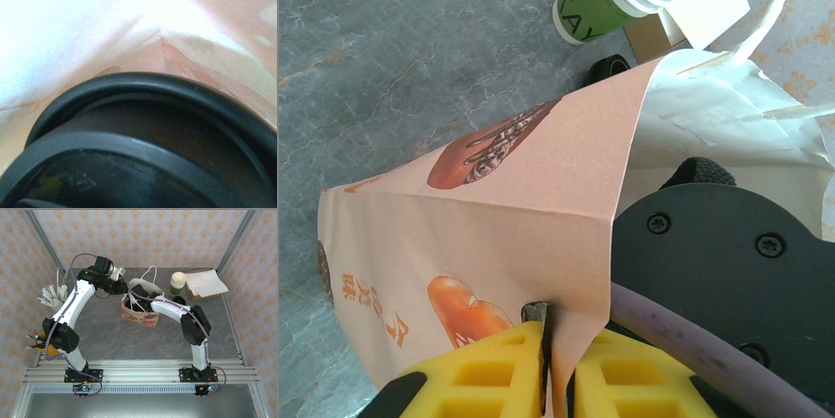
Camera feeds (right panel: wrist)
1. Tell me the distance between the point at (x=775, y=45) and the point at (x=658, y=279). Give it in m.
Approx. 0.691 m.
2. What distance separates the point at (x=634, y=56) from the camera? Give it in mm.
Approx. 494 mm.
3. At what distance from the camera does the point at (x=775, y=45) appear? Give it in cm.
Approx. 59.3 cm.
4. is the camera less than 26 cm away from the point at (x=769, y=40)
No.
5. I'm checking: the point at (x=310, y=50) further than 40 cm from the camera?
No.
